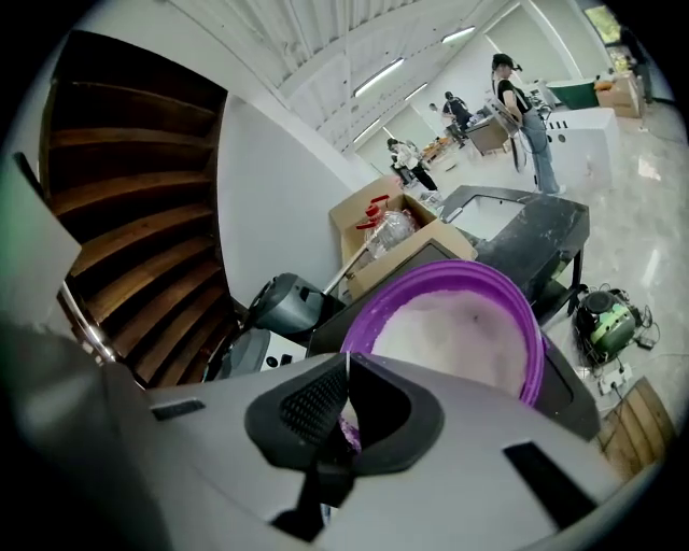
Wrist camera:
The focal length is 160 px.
1. Which is closer to the camera if you compare the point at column 430, row 149 and the powder located at column 458, row 334?
A. the point at column 430, row 149
B. the powder located at column 458, row 334
B. the powder located at column 458, row 334
2. How far is the powder located at column 458, row 334 from the point at column 405, row 242?
A. 0.42m
B. 0.30m
C. 0.21m
D. 0.59m
D. 0.59m
3. Do you think the point at column 364, row 227 or the point at column 278, row 272 is closer to the camera?
A. the point at column 278, row 272
B. the point at column 364, row 227
B. the point at column 364, row 227
4. How far back from the lens is the point at column 279, row 227?
A. 3.99m
B. 0.75m
C. 1.31m
D. 2.29m
C. 1.31m
5. Looking at this photo, what's the depth of the point at column 379, row 153?
A. 2.56m
B. 8.50m
C. 15.51m
D. 4.66m
D. 4.66m
6. Distance of the point at column 278, row 272 relative to the point at column 430, row 149?
A. 3.78m
B. 6.04m
C. 9.66m
D. 15.44m
B. 6.04m
7. What's the camera's distance to the point at column 362, row 197?
A. 2.08m
B. 0.39m
C. 1.19m
D. 0.68m
C. 1.19m
